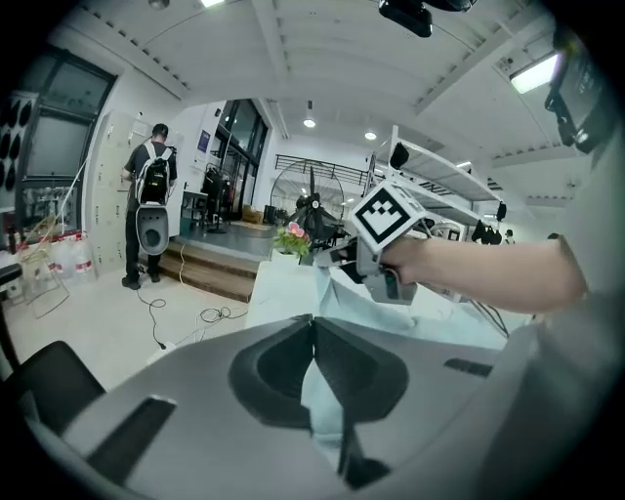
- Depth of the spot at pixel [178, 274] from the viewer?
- 129 centimeters
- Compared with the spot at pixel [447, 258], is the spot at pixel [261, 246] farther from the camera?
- yep
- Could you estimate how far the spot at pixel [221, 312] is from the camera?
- 111 centimeters
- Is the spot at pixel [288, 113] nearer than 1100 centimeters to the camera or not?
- yep
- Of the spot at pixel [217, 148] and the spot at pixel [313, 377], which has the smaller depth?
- the spot at pixel [313, 377]
